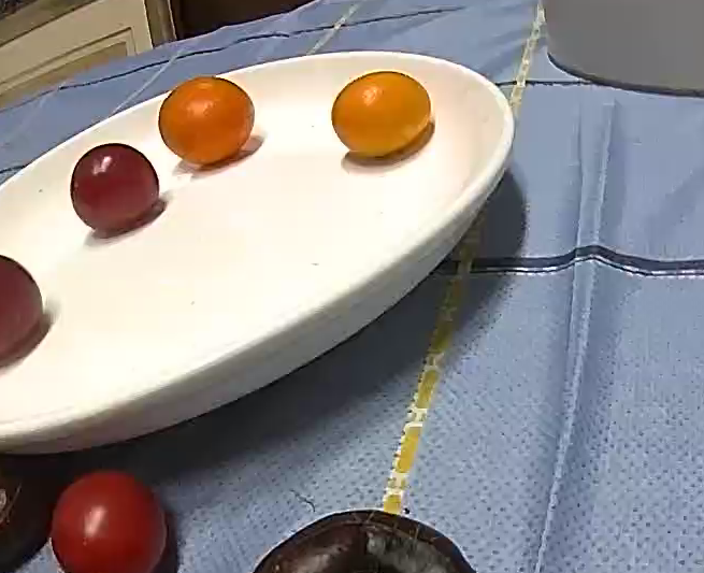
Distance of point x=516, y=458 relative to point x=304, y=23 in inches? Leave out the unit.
18.5
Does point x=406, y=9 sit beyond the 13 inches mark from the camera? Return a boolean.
true
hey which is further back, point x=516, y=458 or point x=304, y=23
point x=304, y=23
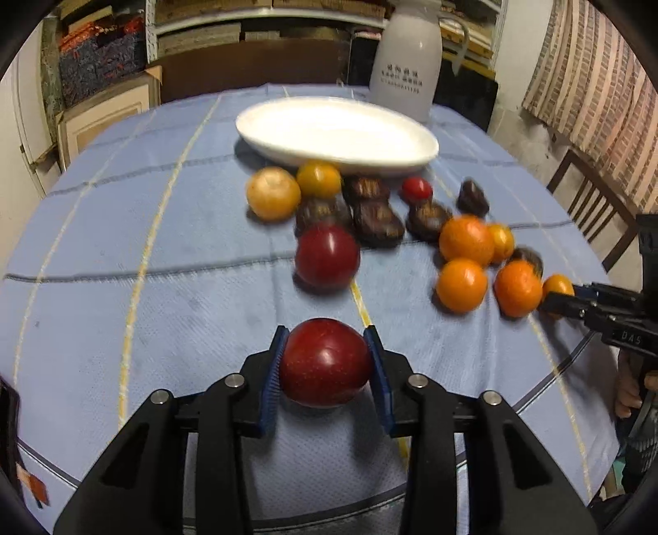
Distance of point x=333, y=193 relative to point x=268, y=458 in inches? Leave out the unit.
7.5
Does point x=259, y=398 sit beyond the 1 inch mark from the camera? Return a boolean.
true
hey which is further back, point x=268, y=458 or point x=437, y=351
point x=437, y=351
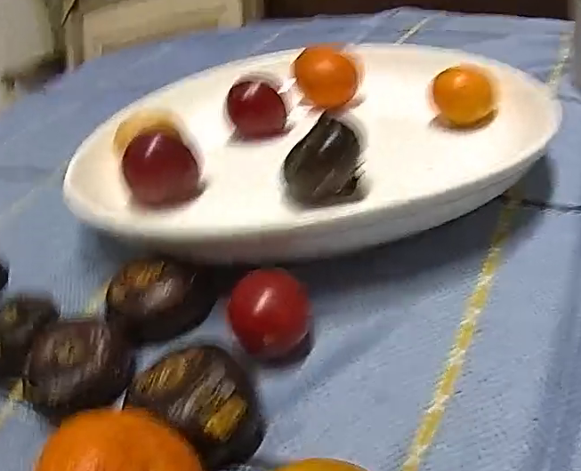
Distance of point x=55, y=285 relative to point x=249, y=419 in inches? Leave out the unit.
6.1
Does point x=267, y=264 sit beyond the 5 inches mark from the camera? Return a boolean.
true
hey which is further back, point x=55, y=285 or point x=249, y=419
point x=55, y=285
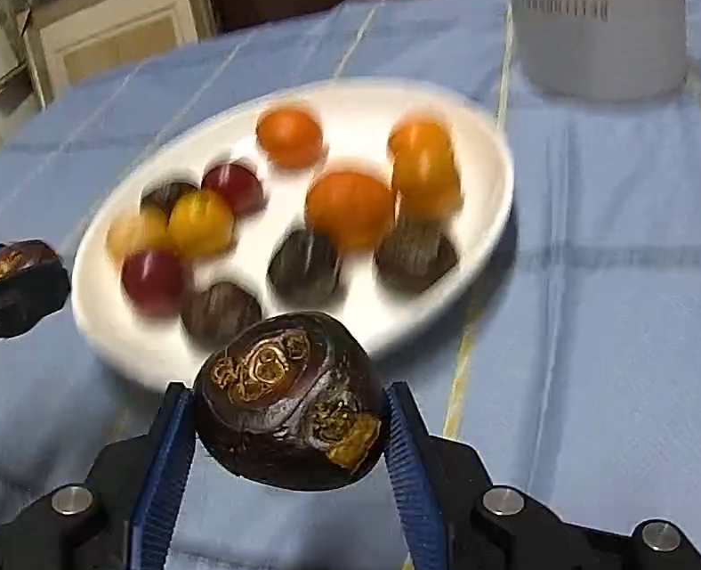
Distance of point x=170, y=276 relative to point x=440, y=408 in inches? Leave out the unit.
5.8
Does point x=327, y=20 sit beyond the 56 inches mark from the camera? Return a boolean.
false
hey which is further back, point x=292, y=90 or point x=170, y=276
point x=292, y=90
